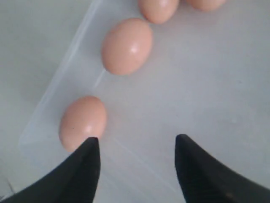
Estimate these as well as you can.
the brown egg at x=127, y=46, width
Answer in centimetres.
4.7 cm.
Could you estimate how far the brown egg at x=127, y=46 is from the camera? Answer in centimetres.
18.4 cm.
